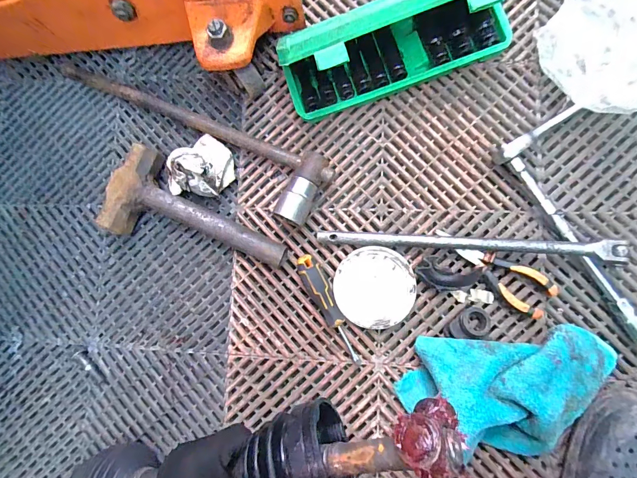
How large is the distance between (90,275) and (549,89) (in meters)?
0.69

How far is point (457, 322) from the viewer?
1.369 ft

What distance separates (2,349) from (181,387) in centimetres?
28.4

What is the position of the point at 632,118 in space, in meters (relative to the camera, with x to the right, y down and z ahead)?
(0.396, -0.153, 0.428)

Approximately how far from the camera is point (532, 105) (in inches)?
17.64

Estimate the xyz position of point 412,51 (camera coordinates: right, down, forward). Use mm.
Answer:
(127, -253, 458)

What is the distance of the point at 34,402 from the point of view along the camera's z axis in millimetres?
481

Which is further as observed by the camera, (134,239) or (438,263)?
(134,239)

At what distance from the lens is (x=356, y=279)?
0.44 metres

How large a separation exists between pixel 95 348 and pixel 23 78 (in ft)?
1.48

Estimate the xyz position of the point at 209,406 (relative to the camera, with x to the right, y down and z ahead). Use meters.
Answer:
(-0.146, 0.225, 0.454)

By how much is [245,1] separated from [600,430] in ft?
2.07

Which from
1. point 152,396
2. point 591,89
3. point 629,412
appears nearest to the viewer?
point 629,412

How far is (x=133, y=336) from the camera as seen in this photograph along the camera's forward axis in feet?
1.56

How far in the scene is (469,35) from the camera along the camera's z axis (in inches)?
17.08

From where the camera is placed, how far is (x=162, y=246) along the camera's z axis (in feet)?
1.60

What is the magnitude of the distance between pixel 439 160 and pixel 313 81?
0.657ft

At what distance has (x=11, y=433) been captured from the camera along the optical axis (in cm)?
47.8

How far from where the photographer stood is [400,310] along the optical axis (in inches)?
16.83

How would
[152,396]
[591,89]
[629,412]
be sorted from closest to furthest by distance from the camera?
[629,412] < [591,89] < [152,396]

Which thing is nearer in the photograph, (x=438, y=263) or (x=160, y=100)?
(x=438, y=263)

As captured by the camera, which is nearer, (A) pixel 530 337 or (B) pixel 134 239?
(A) pixel 530 337

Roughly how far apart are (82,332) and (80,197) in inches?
7.87
